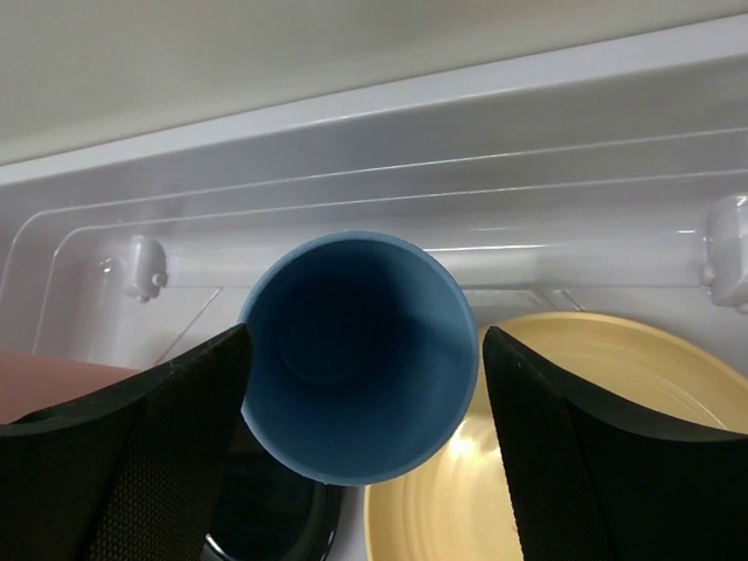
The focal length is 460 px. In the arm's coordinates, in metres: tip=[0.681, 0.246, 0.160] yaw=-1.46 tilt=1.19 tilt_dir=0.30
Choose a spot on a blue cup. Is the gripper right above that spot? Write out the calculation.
Blue cup: at (362, 324)
Spot straight below the gripper: (411, 349)
Error right in the picture ≈ -0.028 m
Error up in the picture ≈ 0.013 m
Picture right, in the arm's axes = (cos(yaw), sin(yaw)) = (cos(-1.46), sin(-1.46)) = (0.111, -0.994)
Picture up, in the arm's axes = (-sin(yaw), cos(yaw)) = (0.994, 0.111)
Move = error right × picture right + error up × picture up = -0.028 × (0.111, -0.994) + 0.013 × (0.994, 0.111) = (0.010, 0.029) m
Target = tip + move = (0.681, 0.246) + (0.010, 0.029) = (0.691, 0.275) m
Distance to move = √(0.010² + 0.029²) = 0.031 m
Lined up (within 0.02 m)? 0.031 ≥ 0.02, so no
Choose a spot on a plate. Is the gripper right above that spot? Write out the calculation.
Plate: at (445, 511)
Spot straight below the gripper: (411, 349)
Error right in the picture ≈ -0.015 m, after correcting for the viewing angle (in raw pixels, the point is right of the landing spot)
Error up in the picture ≈ -0.076 m
Picture right, in the arm's axes = (cos(yaw), sin(yaw)) = (cos(-1.46), sin(-1.46)) = (0.111, -0.994)
Picture up, in the arm's axes = (-sin(yaw), cos(yaw)) = (0.994, 0.111)
Move = error right × picture right + error up × picture up = -0.015 × (0.111, -0.994) + (-0.076) × (0.994, 0.111) = (-0.077, 0.006) m
Target = tip + move = (0.681, 0.246) + (-0.077, 0.006) = (0.604, 0.252) m
Distance to move = √((-0.077)² + 0.006²) = 0.077 m
Lined up (within 0.02 m)? 0.077 ≥ 0.02, so no
